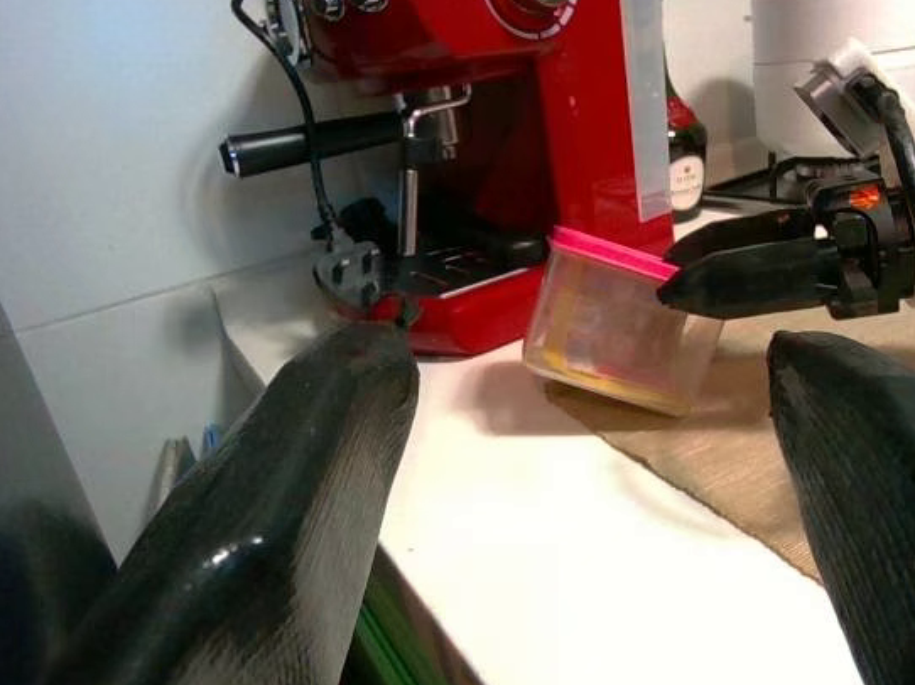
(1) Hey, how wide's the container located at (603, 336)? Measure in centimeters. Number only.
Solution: 8.9
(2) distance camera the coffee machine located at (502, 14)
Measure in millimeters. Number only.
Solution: 427
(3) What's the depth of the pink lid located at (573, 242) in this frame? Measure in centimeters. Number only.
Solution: 32.3
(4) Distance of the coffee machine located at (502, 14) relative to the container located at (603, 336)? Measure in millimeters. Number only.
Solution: 221
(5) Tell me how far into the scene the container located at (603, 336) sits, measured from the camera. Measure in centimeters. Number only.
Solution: 33.7
